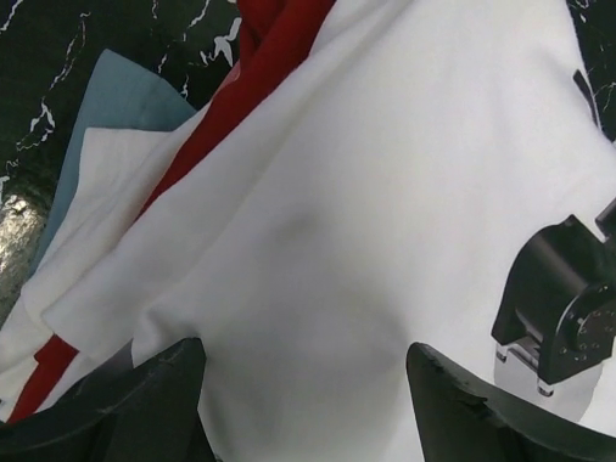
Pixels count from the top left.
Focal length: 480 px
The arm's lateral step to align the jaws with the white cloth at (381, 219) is 23 mm right.
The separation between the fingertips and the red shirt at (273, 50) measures 93 mm.
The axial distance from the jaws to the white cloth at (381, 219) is 28 mm.
